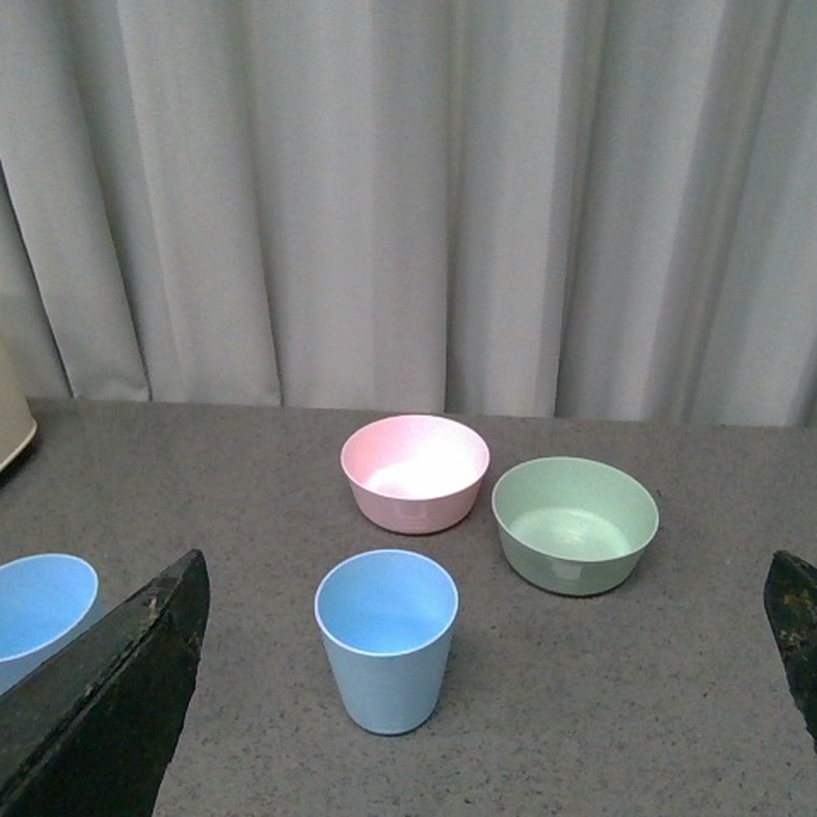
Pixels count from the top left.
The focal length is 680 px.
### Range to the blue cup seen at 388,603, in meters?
0.414 meters

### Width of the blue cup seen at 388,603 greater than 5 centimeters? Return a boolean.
true

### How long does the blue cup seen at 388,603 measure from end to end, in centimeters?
10.2 centimeters

